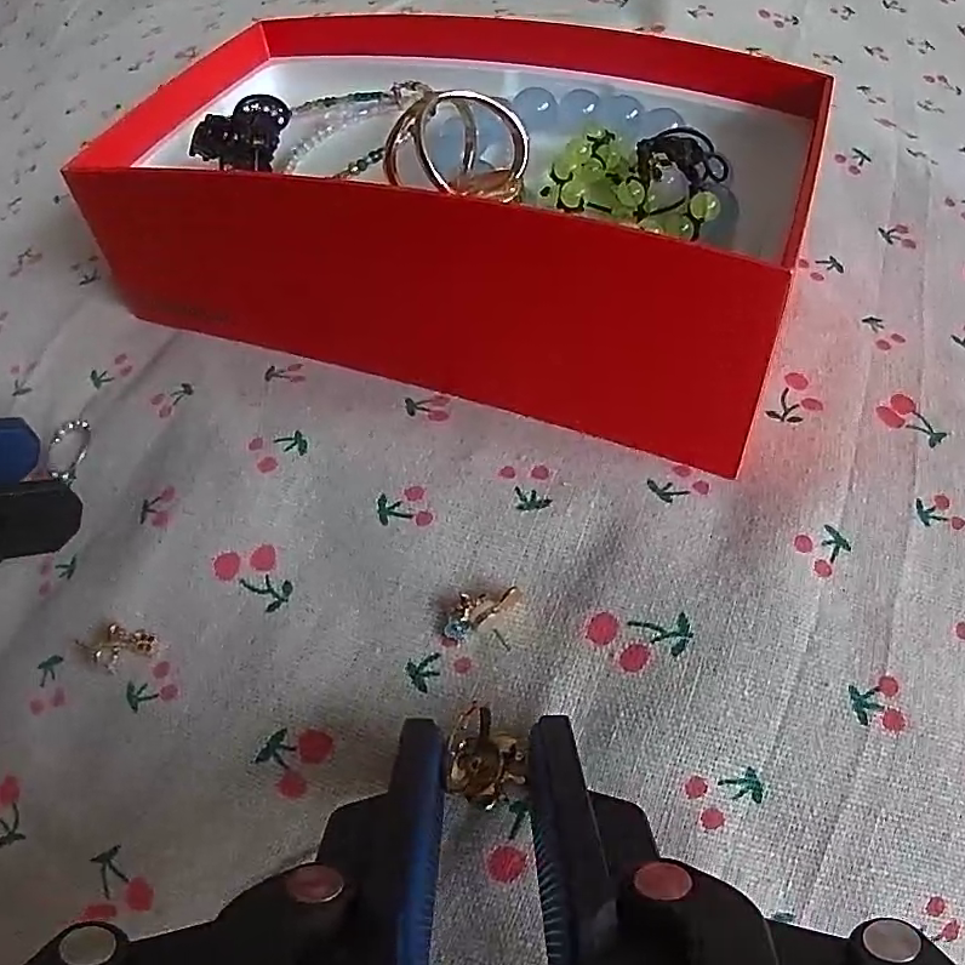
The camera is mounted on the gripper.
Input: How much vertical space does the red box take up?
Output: 52 mm
